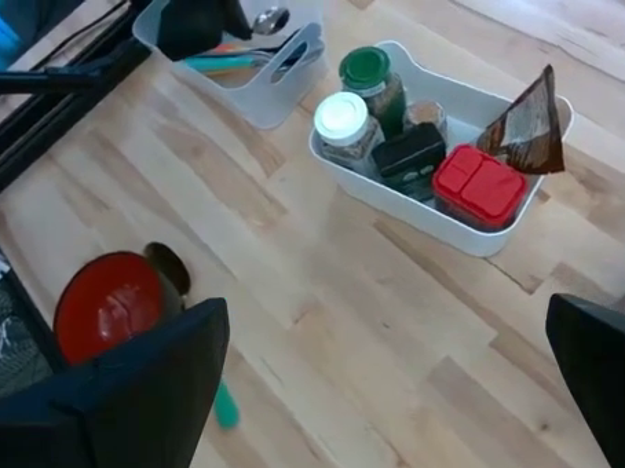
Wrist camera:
If the brown pouch slid into the green-lidded jar near [369, 80], which way would the green-lidded jar near [369, 80] get knocked from the camera's view, left or right?
Answer:
left
To set a cup at the far right of the pair in the image, next to which object should it go, the green-lidded jar near [369, 80] or the brown pouch?
Answer:
the brown pouch
